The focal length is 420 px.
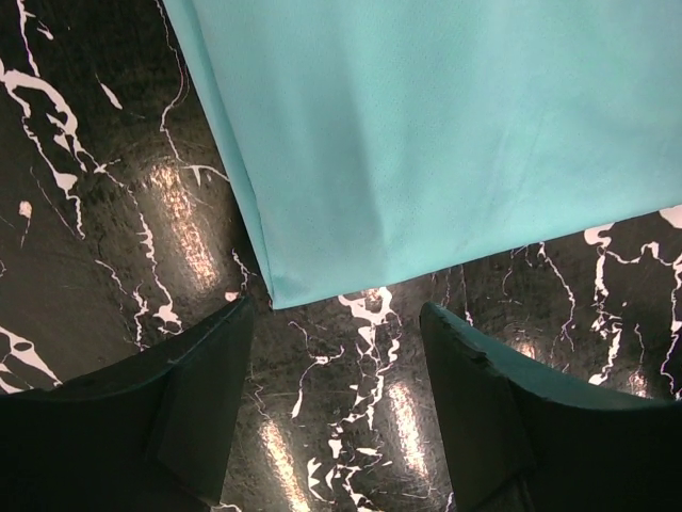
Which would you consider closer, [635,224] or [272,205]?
[272,205]

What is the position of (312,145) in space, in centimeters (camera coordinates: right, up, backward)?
(-1.2, 4.5, -16.5)

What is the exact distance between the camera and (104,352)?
0.196 m

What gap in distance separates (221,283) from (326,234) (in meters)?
0.056

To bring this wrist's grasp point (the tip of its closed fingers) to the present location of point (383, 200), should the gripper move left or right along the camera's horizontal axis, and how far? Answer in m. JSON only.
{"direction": "right", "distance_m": 0.019}

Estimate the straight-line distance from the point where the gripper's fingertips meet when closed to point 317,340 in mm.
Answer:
66

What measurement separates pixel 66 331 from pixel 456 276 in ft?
0.615

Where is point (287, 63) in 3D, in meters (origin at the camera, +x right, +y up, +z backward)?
(-0.020, 0.072, -0.152)

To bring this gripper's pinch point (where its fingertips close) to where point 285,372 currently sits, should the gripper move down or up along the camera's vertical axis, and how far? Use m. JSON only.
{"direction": "down", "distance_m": 0.039}

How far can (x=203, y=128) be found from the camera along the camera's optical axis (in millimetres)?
168

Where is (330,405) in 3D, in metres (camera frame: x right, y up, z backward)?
(-0.006, -0.080, -0.227)

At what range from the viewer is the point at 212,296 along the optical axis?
194mm

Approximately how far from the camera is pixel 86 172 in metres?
0.167

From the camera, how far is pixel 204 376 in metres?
0.099

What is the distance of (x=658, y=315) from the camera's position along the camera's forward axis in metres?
0.240

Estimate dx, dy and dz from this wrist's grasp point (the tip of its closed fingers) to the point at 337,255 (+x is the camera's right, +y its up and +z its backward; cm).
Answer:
(0.0, 2.1, -3.1)

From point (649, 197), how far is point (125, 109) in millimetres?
227

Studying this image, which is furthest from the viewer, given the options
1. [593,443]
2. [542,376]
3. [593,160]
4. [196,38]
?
[593,160]

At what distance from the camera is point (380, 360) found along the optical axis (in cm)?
22.1

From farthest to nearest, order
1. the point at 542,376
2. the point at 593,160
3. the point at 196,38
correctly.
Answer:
1. the point at 593,160
2. the point at 196,38
3. the point at 542,376

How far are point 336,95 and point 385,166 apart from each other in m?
0.034

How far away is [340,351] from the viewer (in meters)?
0.215

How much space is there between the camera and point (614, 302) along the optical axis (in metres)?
0.231

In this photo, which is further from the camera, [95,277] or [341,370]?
[341,370]

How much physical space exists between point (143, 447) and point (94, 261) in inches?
5.37
